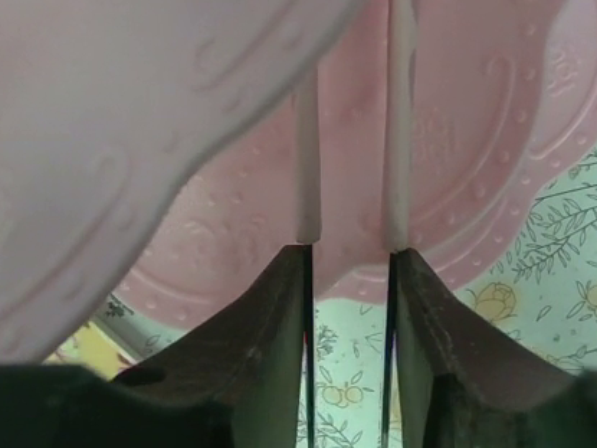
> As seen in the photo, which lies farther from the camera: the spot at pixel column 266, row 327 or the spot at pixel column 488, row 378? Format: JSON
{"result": "spot at pixel column 266, row 327"}
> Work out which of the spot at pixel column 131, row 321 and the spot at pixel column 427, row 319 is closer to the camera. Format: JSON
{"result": "spot at pixel column 427, row 319"}
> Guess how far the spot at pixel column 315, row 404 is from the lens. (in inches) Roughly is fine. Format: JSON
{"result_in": 12}
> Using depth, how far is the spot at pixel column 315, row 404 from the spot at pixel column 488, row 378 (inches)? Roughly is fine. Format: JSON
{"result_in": 10}
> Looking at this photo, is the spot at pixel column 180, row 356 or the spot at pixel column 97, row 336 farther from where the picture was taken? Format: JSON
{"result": "spot at pixel column 97, row 336"}
